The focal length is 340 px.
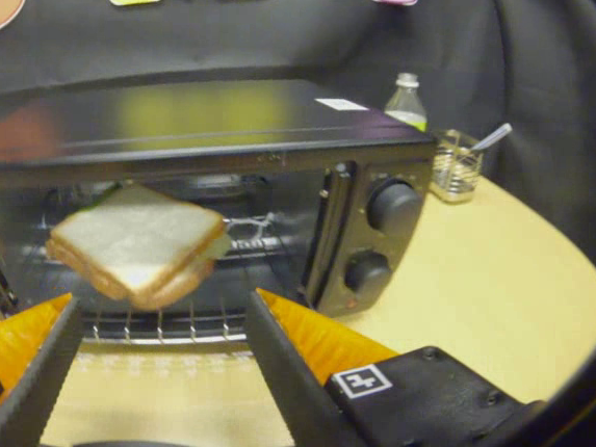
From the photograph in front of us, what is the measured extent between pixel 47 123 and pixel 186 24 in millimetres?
469

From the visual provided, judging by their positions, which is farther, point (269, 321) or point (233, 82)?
point (233, 82)

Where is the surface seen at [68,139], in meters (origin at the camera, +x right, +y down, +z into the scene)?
(-0.126, -0.052, 0.149)

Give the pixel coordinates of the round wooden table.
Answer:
[489, 289]

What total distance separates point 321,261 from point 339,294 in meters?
0.05

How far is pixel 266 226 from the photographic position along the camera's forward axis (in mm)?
337

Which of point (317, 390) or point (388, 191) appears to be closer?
point (317, 390)

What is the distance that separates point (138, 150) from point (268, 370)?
0.13 metres

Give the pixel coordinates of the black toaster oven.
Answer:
[208,133]

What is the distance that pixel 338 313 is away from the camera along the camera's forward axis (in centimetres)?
27.6

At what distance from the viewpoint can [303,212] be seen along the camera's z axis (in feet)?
0.79

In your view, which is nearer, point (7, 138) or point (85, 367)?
point (7, 138)

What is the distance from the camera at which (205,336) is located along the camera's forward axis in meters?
0.24

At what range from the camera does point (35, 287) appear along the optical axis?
0.729 feet

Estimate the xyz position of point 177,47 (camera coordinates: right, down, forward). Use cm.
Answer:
(-20.1, -37.4, 50.9)

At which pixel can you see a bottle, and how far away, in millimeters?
(406, 102), 398 millimeters

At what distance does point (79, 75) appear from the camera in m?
0.46

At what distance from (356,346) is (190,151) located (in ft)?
0.40

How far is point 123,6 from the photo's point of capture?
1.408 feet

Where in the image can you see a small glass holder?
[456,169]

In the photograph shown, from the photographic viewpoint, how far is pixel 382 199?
0.642 feet

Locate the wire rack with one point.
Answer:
[166,325]
